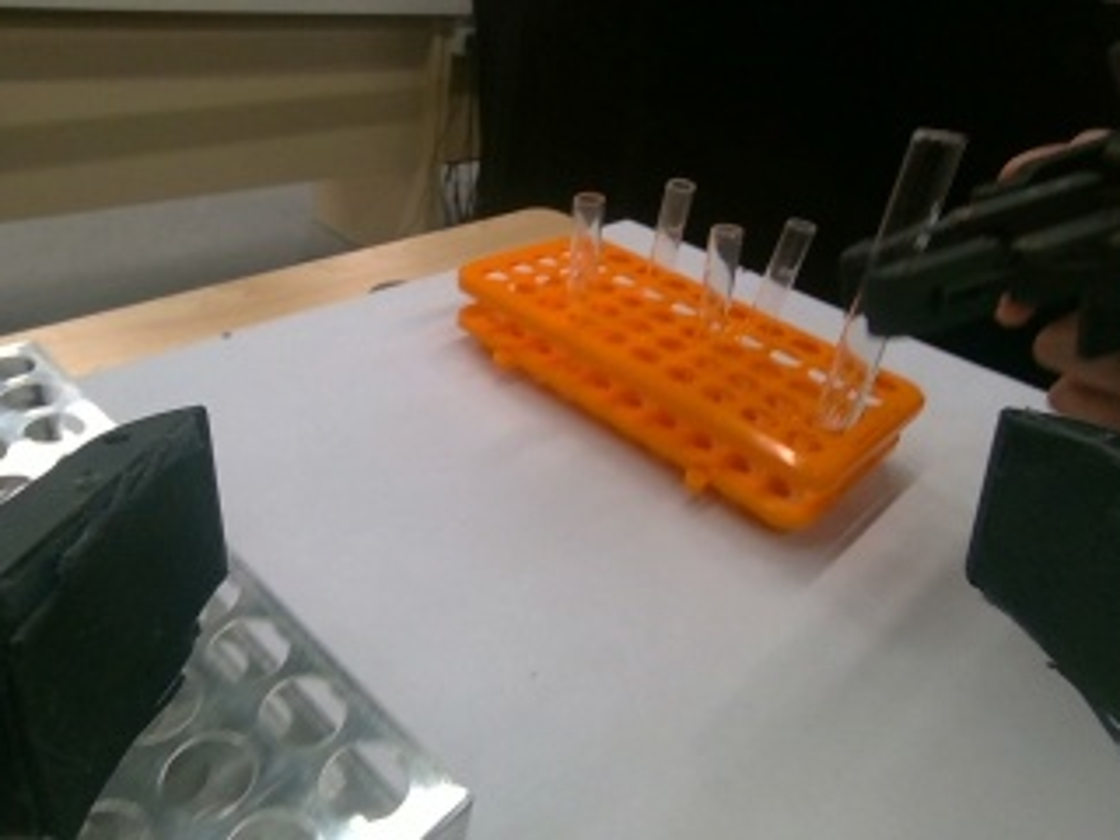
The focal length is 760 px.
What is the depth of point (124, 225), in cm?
223.4
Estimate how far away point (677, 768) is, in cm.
25.5
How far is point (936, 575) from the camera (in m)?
0.351
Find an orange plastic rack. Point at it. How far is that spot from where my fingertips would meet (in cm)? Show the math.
Where the fingertips would meet: at (581, 433), depth: about 11.2 cm
Orange plastic rack: at (701, 393), depth: about 36.3 cm
Forward = object depth - fingertip depth = 36.3 - 11.2 = 25.1 cm
Right of the fingertips: about 8.0 cm
Down from the fingertips: about -1.5 cm
Straight-line distance = sqrt(forward^2 + right^2 + down^2) = sqrt(25.1^2 + 8.0^2 + (-1.5)^2) = 26.4 cm
